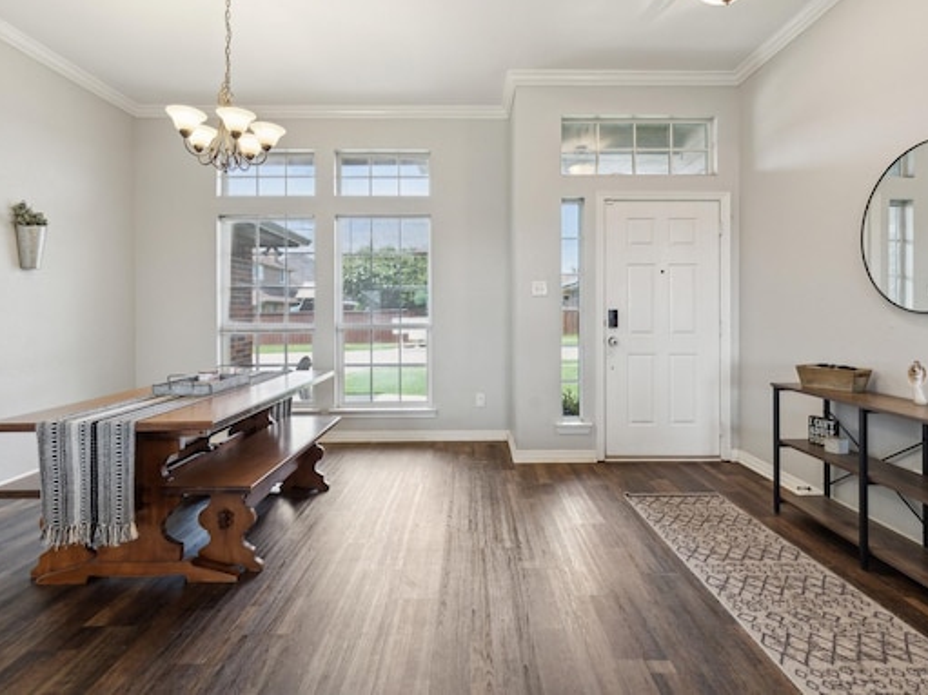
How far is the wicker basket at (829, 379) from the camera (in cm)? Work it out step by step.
Opposite edges: (796, 372), (871, 381)
Real size ≈ 39.0 cm
Apparent size = √((871 − 796)² + (381 − 372)²) = 76 px
Focal length ≈ 490 px
Distance from the camera = focal length × real size ÷ apparent size = 490 × 39.0 ÷ 76 = 251.4 cm
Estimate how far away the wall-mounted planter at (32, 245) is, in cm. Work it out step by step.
Opposite edges: (30, 225), (30, 270)
Real size ≈ 30.5 cm
Apparent size = 270 − 225 = 45 px
Distance from the camera = focal length × real size ÷ apparent size = 490 × 30.5 ÷ 45 = 332.1 cm
